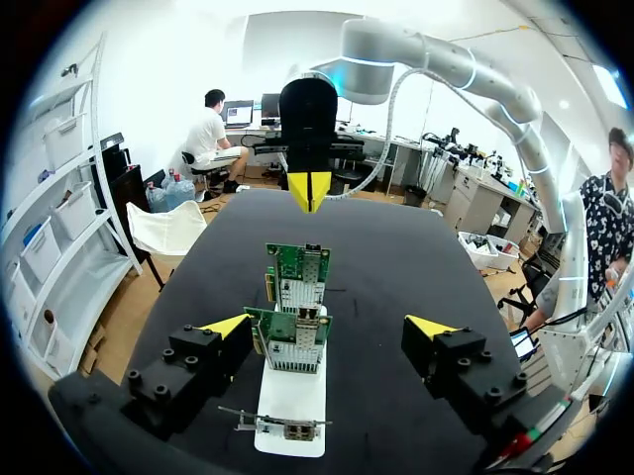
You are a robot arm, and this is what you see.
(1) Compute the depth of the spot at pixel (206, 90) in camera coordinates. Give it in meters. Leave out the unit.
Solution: 1.97
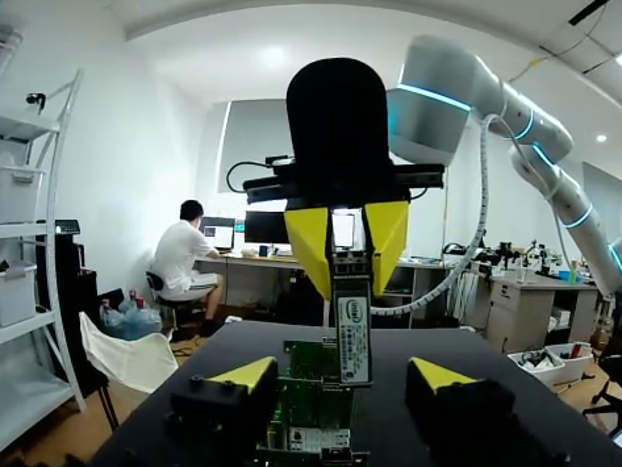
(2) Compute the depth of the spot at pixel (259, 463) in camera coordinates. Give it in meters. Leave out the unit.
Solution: 0.10
